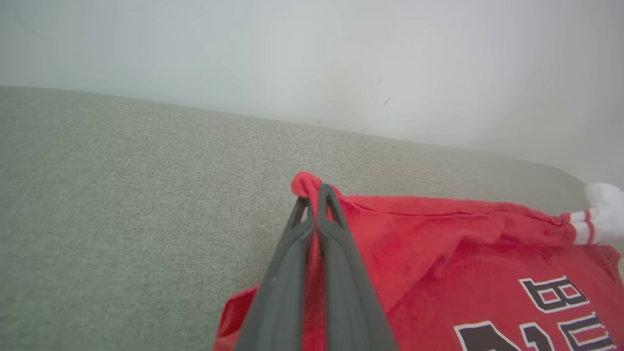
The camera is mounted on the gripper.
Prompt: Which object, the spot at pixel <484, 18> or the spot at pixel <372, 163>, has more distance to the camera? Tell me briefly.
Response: The spot at pixel <484, 18>, by depth.

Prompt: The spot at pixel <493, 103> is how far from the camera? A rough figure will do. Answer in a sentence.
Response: The camera is 0.51m from the spot at pixel <493, 103>.

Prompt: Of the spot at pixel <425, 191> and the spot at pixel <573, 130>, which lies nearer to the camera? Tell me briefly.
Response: Closer: the spot at pixel <425, 191>

